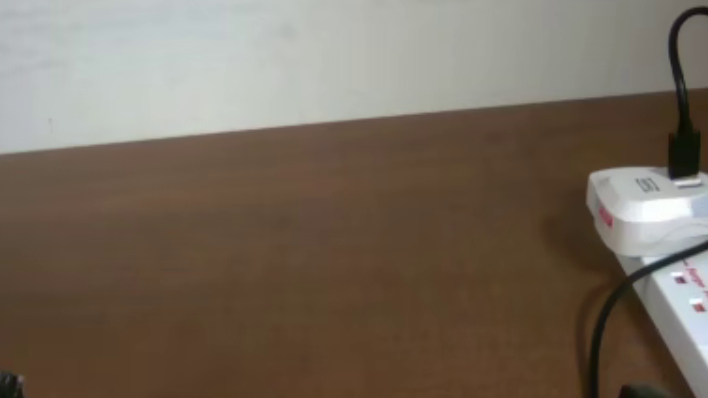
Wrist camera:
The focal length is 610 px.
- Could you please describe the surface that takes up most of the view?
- It is a plain, flat brown surface that looks like wood, next to a pale wall.
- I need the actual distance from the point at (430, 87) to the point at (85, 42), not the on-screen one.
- Estimated: 0.344 m.
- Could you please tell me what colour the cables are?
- Black
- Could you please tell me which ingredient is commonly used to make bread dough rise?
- Yeast
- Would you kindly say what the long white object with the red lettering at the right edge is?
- It appears to be a power strip with sockets.
